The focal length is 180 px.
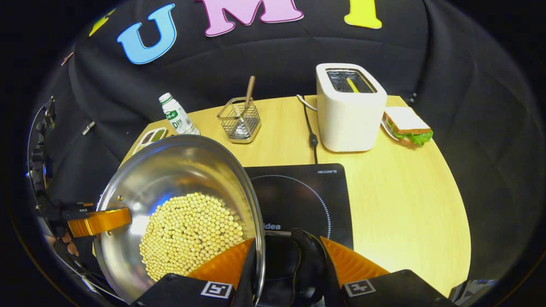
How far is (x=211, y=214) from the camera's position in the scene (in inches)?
7.82

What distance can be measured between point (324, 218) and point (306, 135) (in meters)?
0.273

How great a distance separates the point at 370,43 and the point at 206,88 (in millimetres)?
738

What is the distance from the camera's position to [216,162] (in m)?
0.184

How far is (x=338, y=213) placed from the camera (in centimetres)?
24.9

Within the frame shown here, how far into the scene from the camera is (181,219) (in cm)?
20.1

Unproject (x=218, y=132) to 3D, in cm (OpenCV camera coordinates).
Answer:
(-18.1, -8.0, 56.0)

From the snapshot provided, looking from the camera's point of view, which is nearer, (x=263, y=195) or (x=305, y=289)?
(x=305, y=289)

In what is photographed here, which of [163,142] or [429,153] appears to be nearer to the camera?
[163,142]

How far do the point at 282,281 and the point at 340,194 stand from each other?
182 mm

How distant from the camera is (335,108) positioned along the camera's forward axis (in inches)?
11.61

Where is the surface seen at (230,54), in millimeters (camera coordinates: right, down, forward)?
(-175, -450, 587)

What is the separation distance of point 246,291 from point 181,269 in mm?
154

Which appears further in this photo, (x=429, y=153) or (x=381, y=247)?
(x=429, y=153)

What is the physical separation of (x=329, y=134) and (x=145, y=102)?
0.874 m

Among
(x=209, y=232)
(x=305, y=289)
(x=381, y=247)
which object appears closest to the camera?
(x=305, y=289)

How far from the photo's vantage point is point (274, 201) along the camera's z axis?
0.287 metres

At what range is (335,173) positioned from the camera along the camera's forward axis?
0.302 metres

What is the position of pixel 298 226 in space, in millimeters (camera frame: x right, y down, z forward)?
(38, 127, 245)

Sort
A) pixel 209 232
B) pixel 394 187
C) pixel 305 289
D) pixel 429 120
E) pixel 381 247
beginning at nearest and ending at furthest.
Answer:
1. pixel 305 289
2. pixel 209 232
3. pixel 381 247
4. pixel 394 187
5. pixel 429 120

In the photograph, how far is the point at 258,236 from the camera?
0.108 metres

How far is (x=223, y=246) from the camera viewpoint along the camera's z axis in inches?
6.49

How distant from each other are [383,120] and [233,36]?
0.622 m
